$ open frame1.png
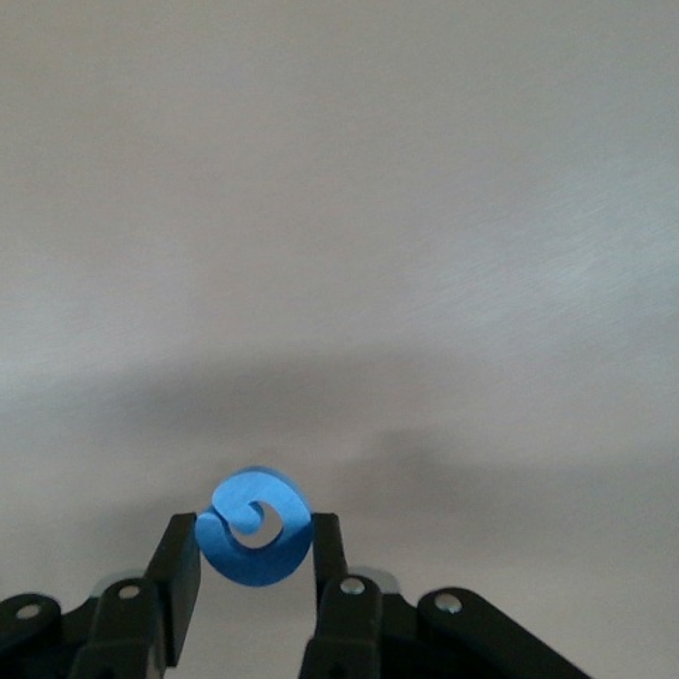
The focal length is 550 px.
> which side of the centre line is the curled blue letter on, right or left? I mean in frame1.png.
left
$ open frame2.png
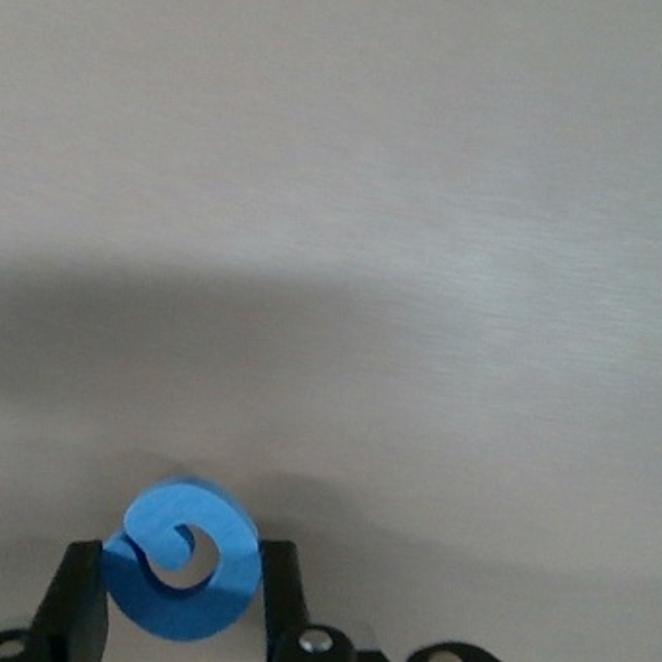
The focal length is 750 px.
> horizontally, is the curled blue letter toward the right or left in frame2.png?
left
